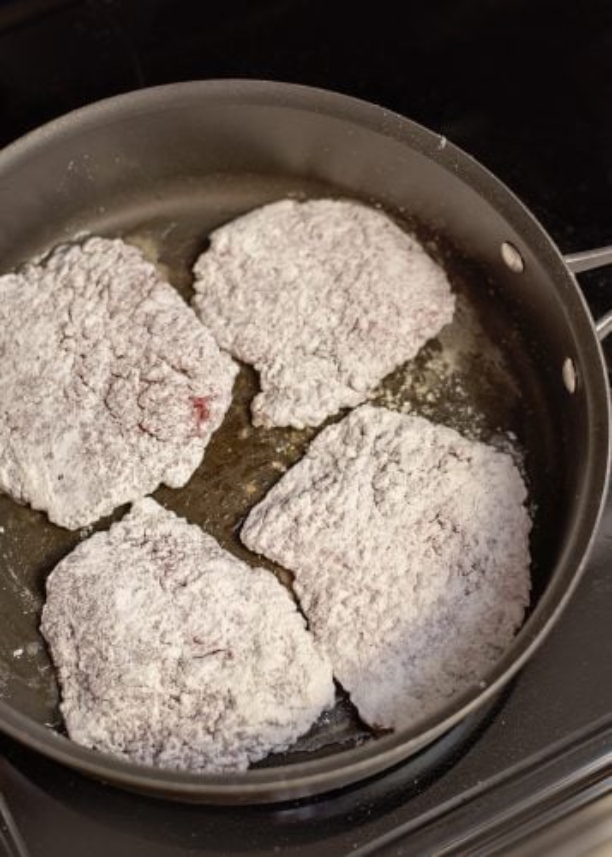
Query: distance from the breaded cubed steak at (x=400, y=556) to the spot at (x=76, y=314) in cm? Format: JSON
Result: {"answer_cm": 17.5}
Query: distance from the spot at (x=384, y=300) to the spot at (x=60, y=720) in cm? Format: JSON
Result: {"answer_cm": 22.1}
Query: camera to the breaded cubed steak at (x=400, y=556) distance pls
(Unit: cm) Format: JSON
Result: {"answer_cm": 66.9}
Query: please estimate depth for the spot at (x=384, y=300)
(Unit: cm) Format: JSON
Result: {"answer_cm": 71.5}
